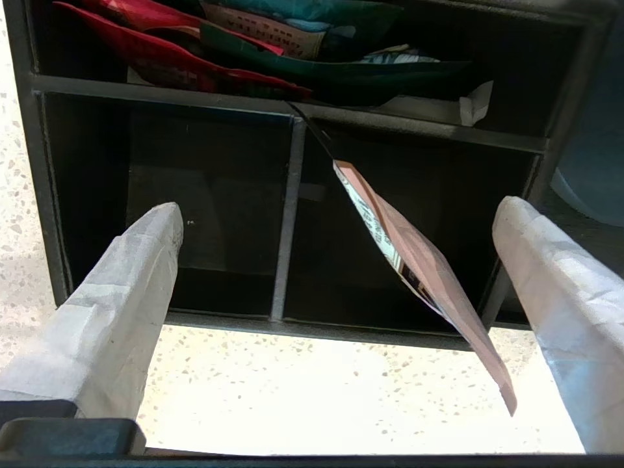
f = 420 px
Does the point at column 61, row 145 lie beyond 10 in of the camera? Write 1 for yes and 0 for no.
0

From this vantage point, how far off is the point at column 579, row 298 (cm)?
8.7

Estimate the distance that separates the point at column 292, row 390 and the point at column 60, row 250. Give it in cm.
14.5

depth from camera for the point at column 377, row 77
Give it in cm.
13.4

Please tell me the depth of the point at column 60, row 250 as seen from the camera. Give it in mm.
145

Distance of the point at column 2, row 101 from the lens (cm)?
19.6

